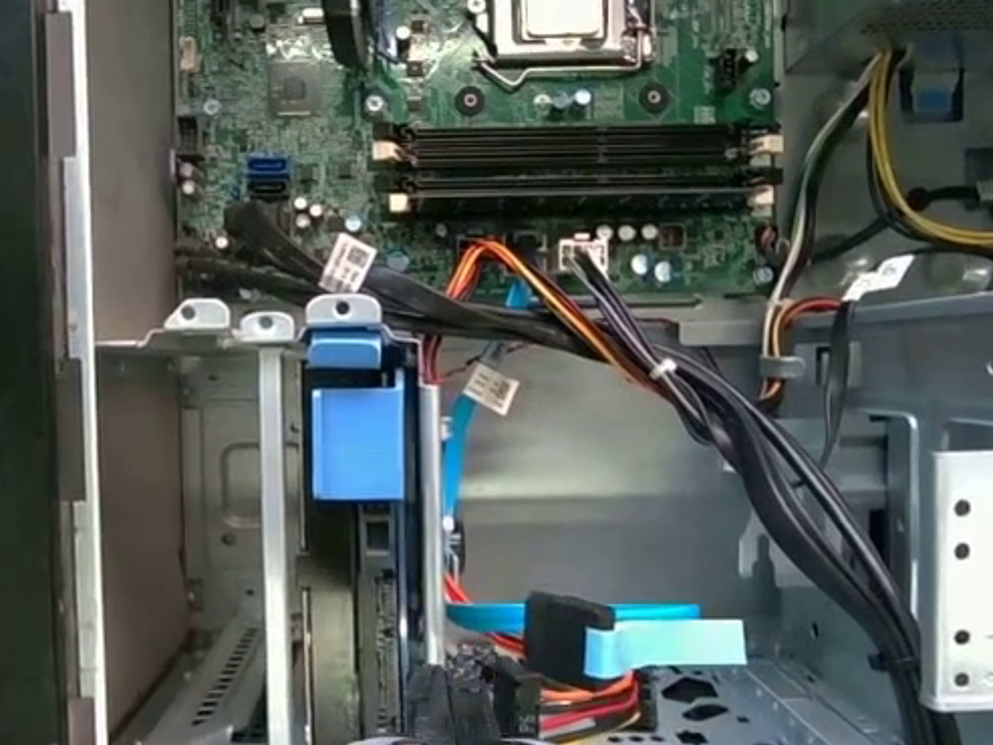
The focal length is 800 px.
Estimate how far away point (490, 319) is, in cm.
26.5
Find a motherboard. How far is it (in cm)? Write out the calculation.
Pixel: (432, 75)
Edges: (178, 97), (776, 97)
Size in pixels = 776 - 178 = 598 px
Physical size ≈ 24.3 cm
Depth = focal length · physical size / size in pixels = 800 · 24.3 / 598 = 32.5 cm
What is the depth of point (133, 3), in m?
0.279
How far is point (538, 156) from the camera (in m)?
0.318
